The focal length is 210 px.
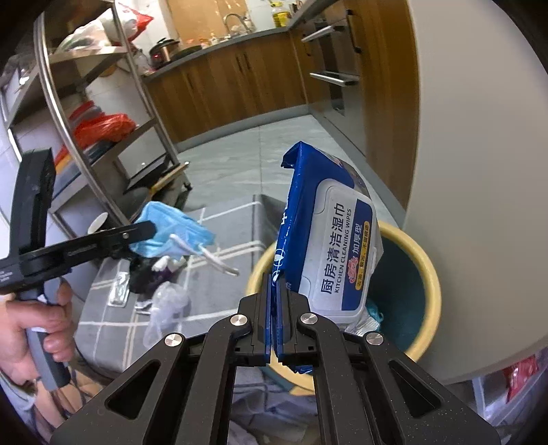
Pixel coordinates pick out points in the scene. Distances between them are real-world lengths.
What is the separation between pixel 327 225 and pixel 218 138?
5.814 feet

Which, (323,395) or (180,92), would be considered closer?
(323,395)

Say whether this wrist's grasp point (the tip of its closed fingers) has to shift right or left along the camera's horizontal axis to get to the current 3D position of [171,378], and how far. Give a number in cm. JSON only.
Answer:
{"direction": "left", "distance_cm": 3.3}

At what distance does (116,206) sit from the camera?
51.1 centimetres

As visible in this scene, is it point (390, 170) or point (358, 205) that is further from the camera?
point (390, 170)

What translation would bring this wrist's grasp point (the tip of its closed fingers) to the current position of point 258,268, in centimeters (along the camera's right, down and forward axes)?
(-2.4, 2.3, 16.6)

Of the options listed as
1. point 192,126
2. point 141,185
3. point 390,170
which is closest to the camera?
point 390,170

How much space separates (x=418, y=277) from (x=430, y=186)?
127 millimetres

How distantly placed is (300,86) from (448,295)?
167.4 cm

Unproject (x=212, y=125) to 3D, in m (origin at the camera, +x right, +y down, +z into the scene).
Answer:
(-0.518, -0.844, 1.557)

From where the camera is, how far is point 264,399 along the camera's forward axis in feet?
0.70

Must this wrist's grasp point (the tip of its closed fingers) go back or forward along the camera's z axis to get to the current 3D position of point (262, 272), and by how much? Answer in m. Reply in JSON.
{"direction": "forward", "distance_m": 0.162}

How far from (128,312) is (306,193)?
16.76 inches

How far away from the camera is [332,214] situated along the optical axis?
0.13m

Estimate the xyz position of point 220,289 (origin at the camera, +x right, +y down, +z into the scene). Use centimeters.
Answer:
(-9.0, 10.3, 32.7)

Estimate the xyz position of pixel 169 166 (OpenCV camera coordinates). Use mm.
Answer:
(-534, -304, 938)

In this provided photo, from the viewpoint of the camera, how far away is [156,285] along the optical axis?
36.1 cm

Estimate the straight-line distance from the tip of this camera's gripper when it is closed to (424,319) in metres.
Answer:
0.20

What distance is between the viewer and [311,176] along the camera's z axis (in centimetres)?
12.7

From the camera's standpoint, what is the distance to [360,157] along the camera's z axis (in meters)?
0.78

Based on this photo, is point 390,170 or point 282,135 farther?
point 282,135

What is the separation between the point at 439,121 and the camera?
0.544ft

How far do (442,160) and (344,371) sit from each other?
26.0cm

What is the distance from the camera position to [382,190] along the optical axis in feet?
2.11

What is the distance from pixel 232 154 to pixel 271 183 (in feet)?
1.71

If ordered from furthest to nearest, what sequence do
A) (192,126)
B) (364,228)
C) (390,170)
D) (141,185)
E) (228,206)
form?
(192,126) > (141,185) > (390,170) > (228,206) > (364,228)

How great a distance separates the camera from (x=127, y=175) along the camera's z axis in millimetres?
982
